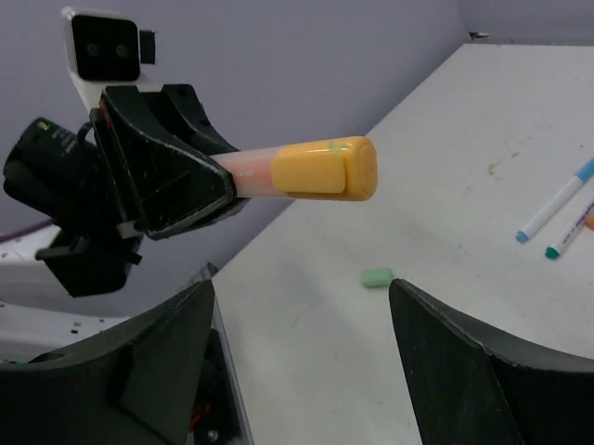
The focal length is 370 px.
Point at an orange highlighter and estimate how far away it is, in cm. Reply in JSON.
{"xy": [332, 169], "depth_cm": 13.0}
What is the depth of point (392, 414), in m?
0.37
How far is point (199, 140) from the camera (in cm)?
22.8
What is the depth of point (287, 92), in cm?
68.3
